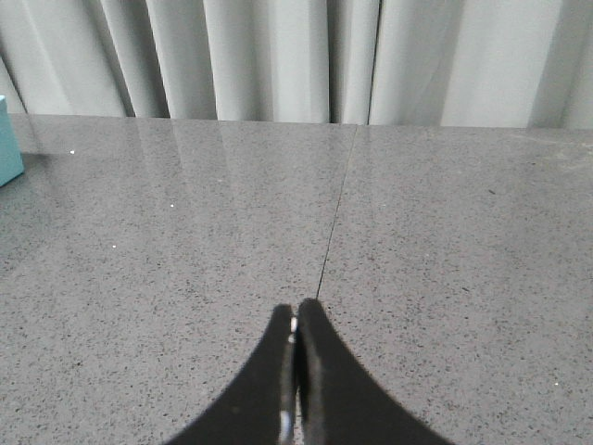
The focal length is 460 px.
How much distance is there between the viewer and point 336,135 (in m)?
0.67

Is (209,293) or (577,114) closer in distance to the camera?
(209,293)

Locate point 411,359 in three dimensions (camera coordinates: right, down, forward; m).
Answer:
(0.086, 0.107, 0.333)

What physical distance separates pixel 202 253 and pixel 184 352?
4.80 inches

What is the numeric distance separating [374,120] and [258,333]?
17.44 inches

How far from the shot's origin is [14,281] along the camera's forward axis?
429mm

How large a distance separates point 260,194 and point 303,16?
26.7cm

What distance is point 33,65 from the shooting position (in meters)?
0.78

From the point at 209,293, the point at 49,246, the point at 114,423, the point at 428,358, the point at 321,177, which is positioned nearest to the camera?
the point at 114,423

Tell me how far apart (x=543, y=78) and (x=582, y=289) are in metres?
0.36

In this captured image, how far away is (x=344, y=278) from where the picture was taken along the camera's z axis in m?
0.41

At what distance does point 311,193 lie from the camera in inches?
21.19

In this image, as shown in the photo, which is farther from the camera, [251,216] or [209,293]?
[251,216]

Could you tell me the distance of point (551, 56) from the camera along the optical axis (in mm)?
610

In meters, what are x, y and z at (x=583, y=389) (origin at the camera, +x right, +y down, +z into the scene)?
(0.192, 0.118, 0.305)

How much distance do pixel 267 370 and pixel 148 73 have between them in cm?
76.6

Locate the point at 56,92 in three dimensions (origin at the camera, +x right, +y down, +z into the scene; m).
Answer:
(-0.406, -0.205, 0.790)

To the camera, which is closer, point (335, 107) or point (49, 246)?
point (49, 246)

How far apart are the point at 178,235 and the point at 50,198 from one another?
0.639 ft

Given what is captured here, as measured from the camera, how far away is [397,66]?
0.65 metres

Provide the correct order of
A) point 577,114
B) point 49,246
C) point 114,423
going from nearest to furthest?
point 114,423
point 49,246
point 577,114

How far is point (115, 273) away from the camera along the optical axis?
431mm

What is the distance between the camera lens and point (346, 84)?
68.5 centimetres
